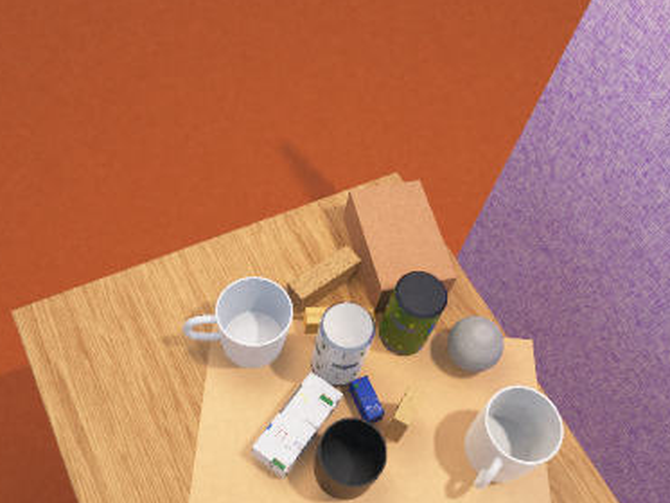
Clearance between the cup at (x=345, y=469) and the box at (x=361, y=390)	1.9 cm
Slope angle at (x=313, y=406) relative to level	0 deg
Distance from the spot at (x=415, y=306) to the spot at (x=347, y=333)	9.2 cm
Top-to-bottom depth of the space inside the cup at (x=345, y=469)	6.8 cm
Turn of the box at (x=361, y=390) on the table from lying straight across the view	66 deg
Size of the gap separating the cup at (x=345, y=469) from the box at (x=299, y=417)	1.2 cm
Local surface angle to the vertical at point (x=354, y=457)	90 deg
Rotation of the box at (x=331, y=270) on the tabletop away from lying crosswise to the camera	39 deg
